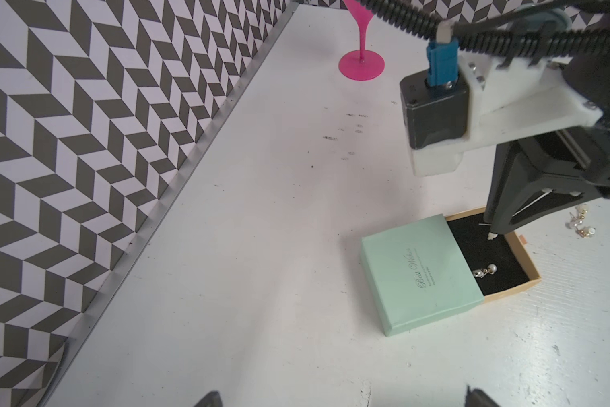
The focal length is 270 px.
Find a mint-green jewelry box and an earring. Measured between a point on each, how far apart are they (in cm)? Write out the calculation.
Mint-green jewelry box: at (422, 280), depth: about 25.6 cm
Earring: at (481, 272), depth: about 27.2 cm
Offset in the image plane: about 6.5 cm
Depth offset = 27.2 - 25.6 = 1.6 cm
Distance = sqrt(offset in the image plane^2 + depth offset^2) = sqrt(6.5^2 + 1.6^2) = 6.7 cm
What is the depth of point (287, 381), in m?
0.254
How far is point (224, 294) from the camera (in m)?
0.295
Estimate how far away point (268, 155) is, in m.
0.376
